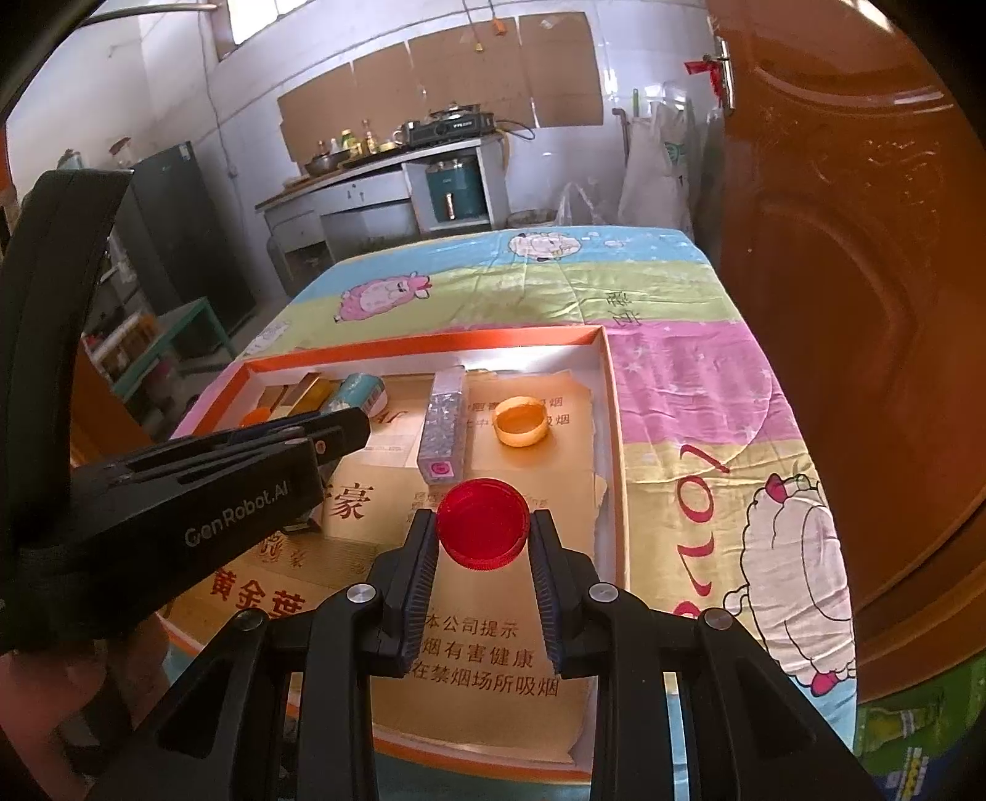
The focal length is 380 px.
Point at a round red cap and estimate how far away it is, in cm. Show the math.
Position in the image: (484, 525)
Edges: (483, 479), (483, 570)
Span in the image = 570 - 479 = 91 px
Real span: about 3.1 cm
Distance from the camera = focal length * real span / span in the image = 380 * 3.1 / 91 = 12.9 cm
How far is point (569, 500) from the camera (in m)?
0.176
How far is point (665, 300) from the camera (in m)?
0.296
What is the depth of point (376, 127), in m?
1.537
